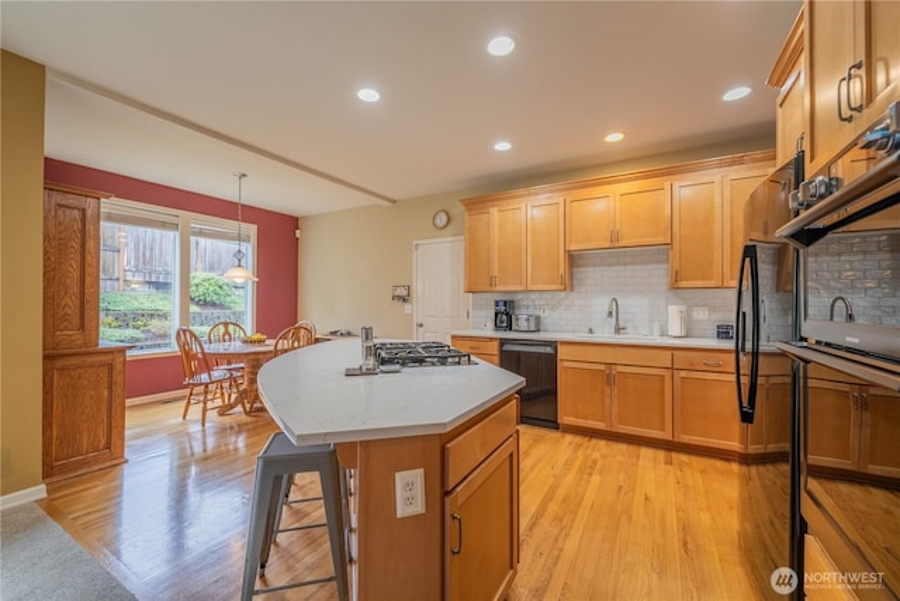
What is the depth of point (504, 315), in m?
4.326
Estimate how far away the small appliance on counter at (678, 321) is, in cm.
343.4
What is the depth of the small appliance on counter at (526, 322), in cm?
417.2
